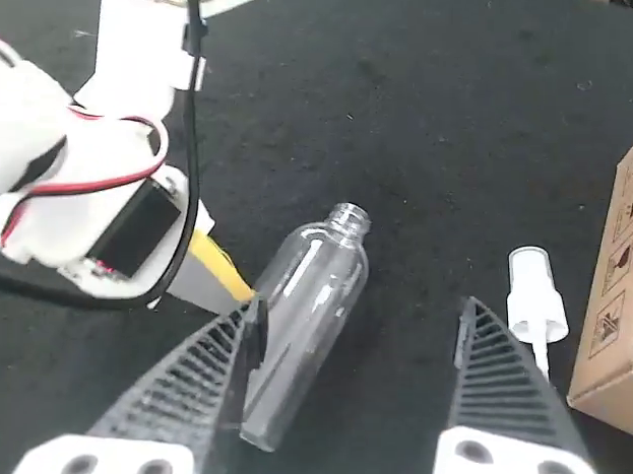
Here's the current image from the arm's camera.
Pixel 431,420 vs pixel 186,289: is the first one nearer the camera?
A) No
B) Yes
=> A
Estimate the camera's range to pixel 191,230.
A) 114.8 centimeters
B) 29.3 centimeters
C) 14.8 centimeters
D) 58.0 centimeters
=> C
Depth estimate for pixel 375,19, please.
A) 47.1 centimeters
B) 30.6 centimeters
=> B
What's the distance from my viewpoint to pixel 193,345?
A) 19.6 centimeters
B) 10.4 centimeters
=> B
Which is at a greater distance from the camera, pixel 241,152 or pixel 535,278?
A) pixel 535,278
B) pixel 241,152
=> B
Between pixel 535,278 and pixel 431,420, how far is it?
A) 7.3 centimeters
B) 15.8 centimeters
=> A
